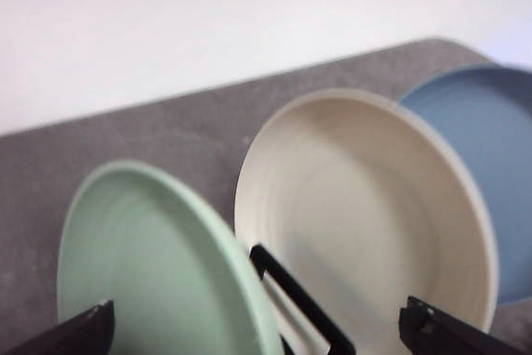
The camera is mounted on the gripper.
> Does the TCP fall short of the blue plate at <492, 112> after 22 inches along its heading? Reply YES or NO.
NO
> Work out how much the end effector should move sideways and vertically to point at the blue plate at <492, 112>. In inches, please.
right: 7.7, up: 1.4
